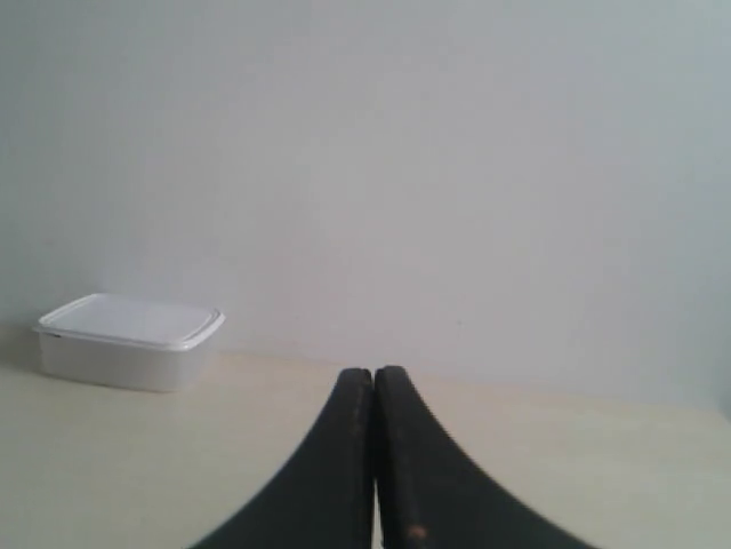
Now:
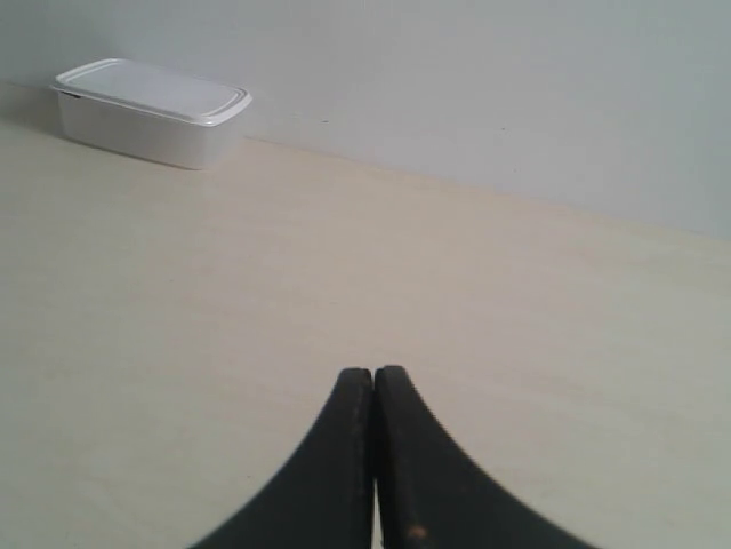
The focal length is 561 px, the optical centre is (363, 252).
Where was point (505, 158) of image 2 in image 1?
[466, 347]
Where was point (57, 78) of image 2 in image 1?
[40, 320]
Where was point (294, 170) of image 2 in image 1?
[267, 381]
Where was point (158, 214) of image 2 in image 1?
[133, 446]
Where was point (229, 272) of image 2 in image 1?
[204, 503]
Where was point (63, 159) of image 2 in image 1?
[41, 398]
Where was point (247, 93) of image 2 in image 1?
[220, 313]
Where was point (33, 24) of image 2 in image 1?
[20, 270]
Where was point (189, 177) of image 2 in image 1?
[164, 402]
